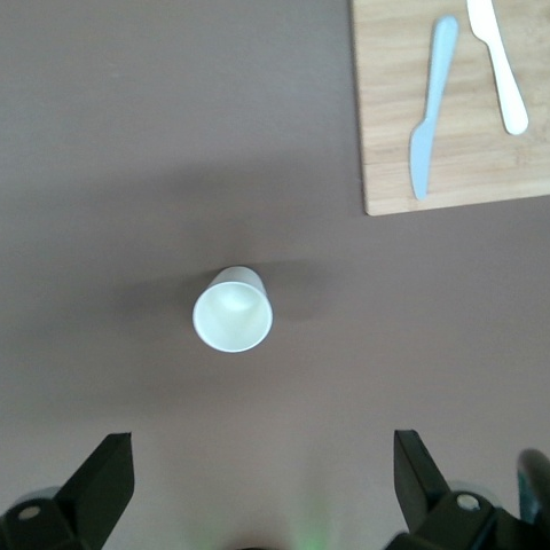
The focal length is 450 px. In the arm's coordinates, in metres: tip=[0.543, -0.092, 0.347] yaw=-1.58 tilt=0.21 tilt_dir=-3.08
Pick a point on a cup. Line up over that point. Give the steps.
Cup: pixel (233, 312)
Spot straight below the gripper: (274, 230)
Offset right in the picture ≈ -0.049 m
Offset up in the picture ≈ -0.091 m
Picture right, in the arm's axes = (cos(yaw), sin(yaw)) = (cos(-1.58), sin(-1.58)) = (-0.009, -1.000)
Picture up, in the arm's axes = (-sin(yaw), cos(yaw)) = (1.000, -0.009)
Move = offset right · picture right + offset up · picture up = -0.049 · (-0.009, -1.000) + (-0.091) · (1.000, -0.009) = (-0.091, 0.050) m
New position = tip + move = (0.543, -0.092) + (-0.091, 0.050) = (0.452, -0.042) m
Distance to move = √((-0.091)² + 0.050²) = 0.104 m
Lined up to begin with (within 0.02 m)? 0.104 ≥ 0.02, so no
